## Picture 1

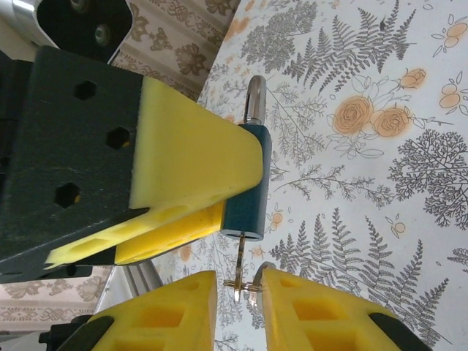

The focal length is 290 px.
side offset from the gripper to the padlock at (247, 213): Right 2 mm
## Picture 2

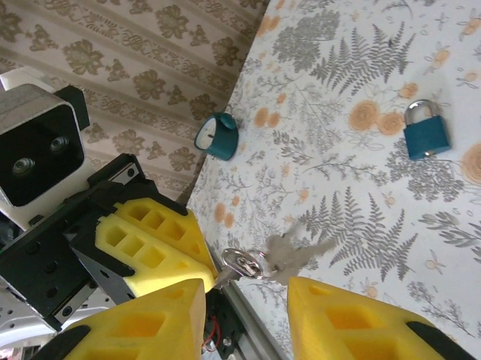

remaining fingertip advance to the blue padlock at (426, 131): 211 mm
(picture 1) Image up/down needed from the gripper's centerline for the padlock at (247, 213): Up
